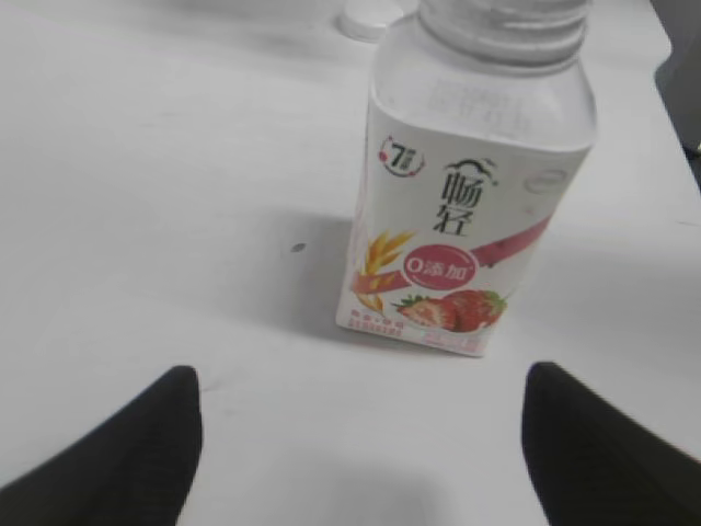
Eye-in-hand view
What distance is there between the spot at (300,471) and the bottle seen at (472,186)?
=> approx. 9.4 cm
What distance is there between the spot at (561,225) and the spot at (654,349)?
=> approx. 6.1 cm
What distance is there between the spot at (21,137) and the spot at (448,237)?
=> approx. 20.0 cm
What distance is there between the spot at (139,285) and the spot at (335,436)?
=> approx. 8.8 cm
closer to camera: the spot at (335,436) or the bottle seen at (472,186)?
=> the bottle seen at (472,186)
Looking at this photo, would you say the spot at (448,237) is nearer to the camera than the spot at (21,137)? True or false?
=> true
